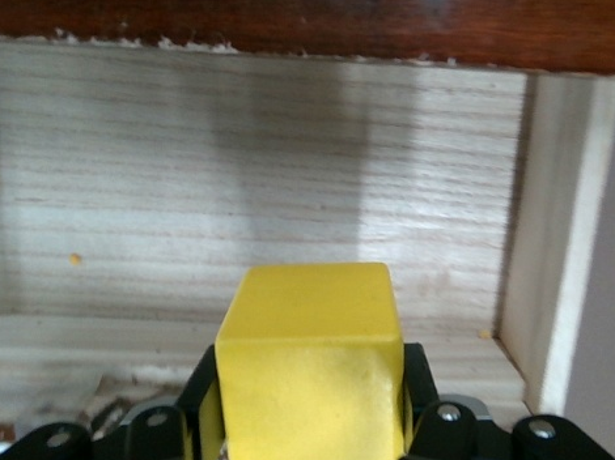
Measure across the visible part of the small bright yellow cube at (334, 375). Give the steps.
True span ≈ 4.9 cm
Edge pixels: (220, 389), (403, 367)
Span in the image = √((403 − 220)² + (389 − 367)²) = 184 px
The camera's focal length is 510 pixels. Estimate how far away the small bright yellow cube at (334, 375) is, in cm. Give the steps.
Depth = focal length × true span ÷ span in the image = 510 × 4.9 ÷ 184 = 13.6 cm
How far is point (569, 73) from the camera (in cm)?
14.3
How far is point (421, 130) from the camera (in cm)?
23.2
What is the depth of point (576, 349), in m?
0.380
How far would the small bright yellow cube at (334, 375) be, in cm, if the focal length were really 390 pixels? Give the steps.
Depth = focal length × true span ÷ span in the image = 390 × 4.9 ÷ 184 = 10.4 cm
